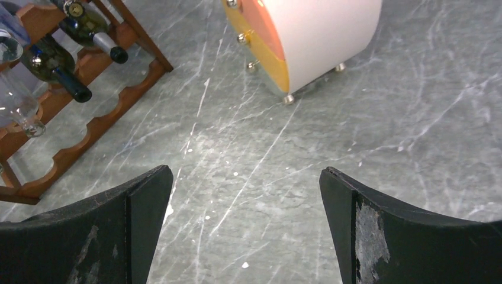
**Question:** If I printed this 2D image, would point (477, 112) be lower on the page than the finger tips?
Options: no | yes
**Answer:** no

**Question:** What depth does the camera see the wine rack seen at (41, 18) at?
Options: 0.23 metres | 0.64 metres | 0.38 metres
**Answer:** 0.38 metres

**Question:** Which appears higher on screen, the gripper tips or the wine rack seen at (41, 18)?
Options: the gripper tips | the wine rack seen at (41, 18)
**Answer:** the wine rack seen at (41, 18)

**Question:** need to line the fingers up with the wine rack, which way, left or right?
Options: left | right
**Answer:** left

